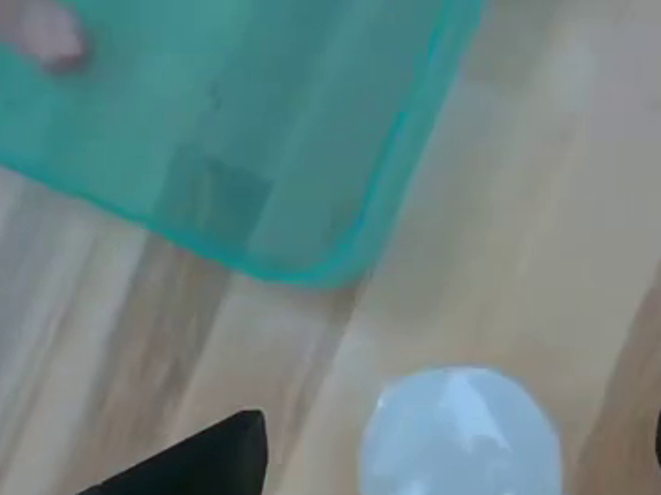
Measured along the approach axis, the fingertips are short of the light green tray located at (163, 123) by 0.131m.
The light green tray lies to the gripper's left.
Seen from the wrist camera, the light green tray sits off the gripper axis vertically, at 0.053m up.
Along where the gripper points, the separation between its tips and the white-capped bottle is 0.018m.
